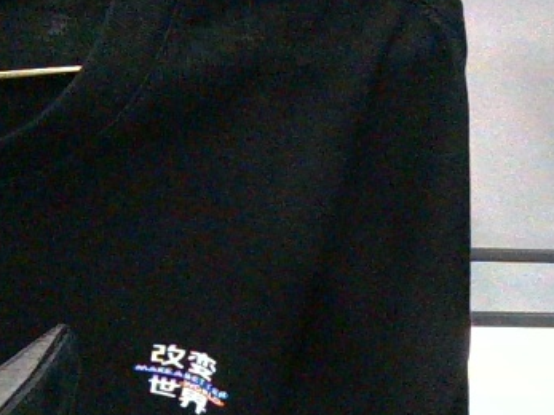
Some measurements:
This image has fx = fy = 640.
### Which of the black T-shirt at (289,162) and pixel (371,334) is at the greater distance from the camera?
Pixel (371,334)

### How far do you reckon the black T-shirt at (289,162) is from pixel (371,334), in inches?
3.6in

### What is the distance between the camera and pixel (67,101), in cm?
20.5cm

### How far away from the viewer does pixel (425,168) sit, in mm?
239mm

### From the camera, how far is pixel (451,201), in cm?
24.3cm

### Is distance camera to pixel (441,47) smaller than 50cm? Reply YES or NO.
YES

